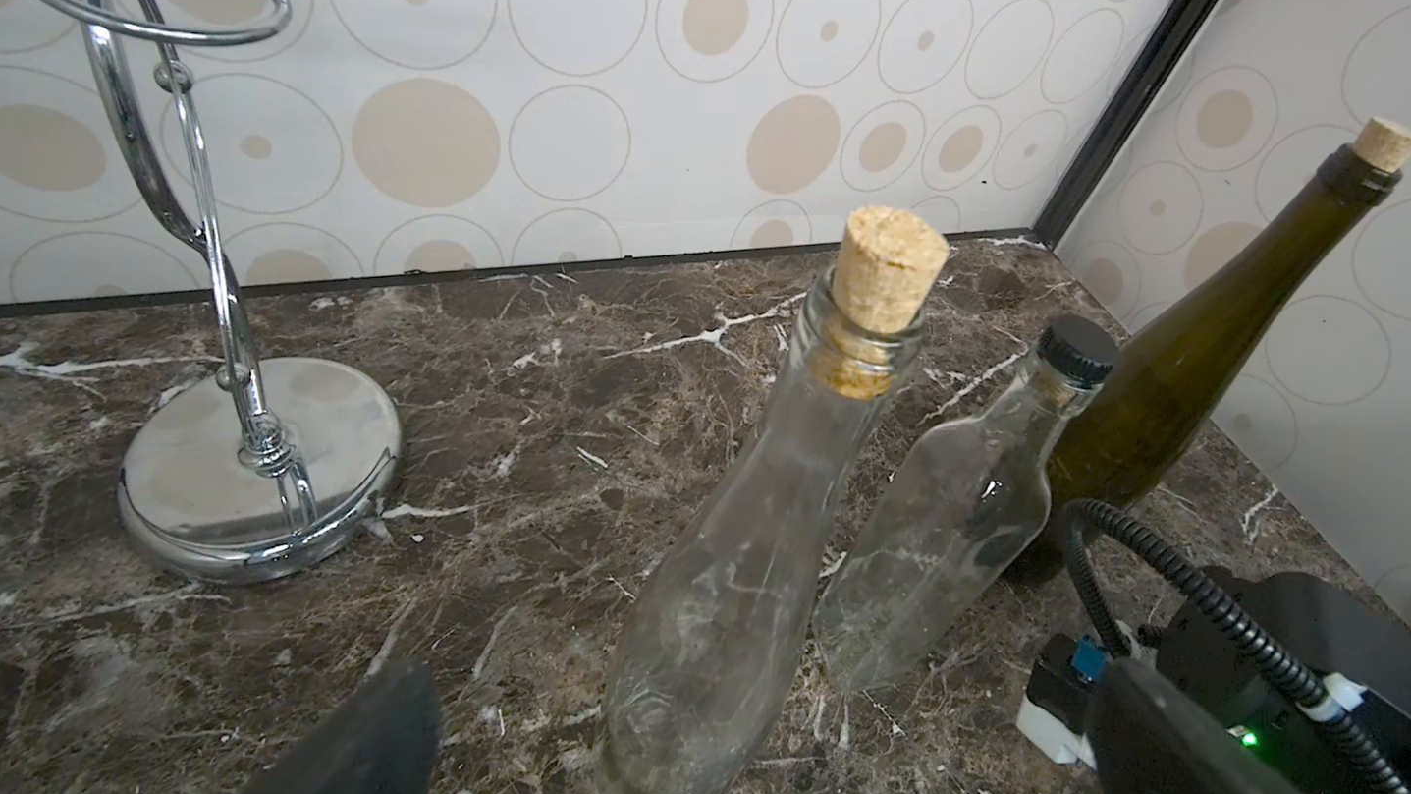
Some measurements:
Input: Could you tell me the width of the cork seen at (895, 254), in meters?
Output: Just about 0.020 m.
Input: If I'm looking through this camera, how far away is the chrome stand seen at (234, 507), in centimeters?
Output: Its depth is about 37.5 cm.
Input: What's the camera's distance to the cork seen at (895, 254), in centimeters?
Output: 13.4 cm from the camera.
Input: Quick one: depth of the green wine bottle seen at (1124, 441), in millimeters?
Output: Around 401 mm.
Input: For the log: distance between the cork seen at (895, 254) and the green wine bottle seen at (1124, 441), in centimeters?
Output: 34.0 cm
